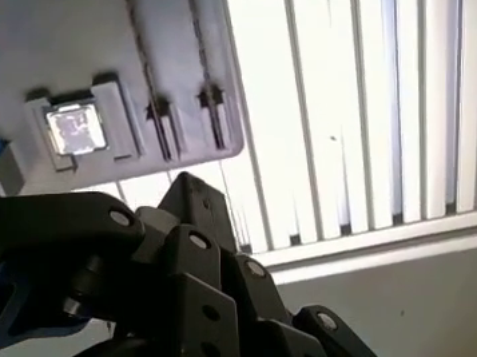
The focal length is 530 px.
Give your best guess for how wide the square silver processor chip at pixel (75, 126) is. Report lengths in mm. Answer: Maybe 36mm.
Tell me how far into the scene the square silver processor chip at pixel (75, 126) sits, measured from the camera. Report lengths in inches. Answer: Around 13.8in.
